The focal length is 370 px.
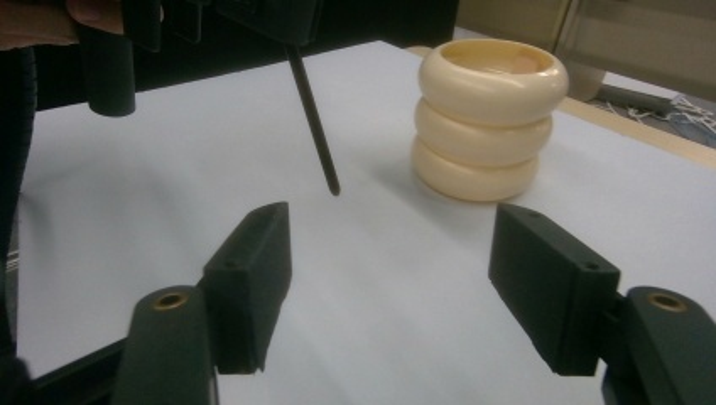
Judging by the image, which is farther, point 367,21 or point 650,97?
point 650,97

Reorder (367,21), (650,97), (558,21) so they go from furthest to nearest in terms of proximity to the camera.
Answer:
(650,97) > (558,21) > (367,21)

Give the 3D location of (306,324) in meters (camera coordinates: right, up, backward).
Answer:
(-0.029, -0.069, -0.206)

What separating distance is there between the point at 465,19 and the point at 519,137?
159.7 centimetres

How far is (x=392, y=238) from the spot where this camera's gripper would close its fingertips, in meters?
0.147

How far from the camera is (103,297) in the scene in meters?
0.219

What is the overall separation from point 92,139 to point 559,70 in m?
0.413

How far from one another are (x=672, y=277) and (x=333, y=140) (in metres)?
0.278

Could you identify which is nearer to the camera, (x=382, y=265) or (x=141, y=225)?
(x=382, y=265)

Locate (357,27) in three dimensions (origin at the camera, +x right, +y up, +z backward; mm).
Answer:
(-1, 439, -921)

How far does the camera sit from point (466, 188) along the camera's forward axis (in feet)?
0.901

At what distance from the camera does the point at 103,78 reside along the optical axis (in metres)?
0.219

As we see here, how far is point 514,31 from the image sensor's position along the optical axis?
148.7cm

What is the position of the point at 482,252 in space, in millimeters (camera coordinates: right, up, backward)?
(84, -34, -247)

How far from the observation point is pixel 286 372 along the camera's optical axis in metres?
0.186

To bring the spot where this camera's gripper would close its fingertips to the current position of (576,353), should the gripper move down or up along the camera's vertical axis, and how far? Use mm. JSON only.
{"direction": "down", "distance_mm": 26}

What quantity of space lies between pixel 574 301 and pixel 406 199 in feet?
0.711

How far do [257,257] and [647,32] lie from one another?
1605mm

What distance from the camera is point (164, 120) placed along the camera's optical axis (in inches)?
15.31

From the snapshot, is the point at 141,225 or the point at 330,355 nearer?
the point at 330,355

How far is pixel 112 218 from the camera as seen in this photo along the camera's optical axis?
0.273 metres

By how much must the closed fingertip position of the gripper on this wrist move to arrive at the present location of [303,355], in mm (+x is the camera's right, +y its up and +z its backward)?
(-37, -74, -80)

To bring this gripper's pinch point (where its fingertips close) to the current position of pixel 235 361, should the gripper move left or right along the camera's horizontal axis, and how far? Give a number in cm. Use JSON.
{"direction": "left", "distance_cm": 3.2}

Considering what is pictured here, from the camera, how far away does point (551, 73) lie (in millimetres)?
234

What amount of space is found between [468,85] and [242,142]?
220mm

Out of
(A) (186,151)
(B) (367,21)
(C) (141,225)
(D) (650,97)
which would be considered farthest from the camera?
(D) (650,97)

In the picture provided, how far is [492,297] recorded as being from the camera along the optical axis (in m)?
0.220
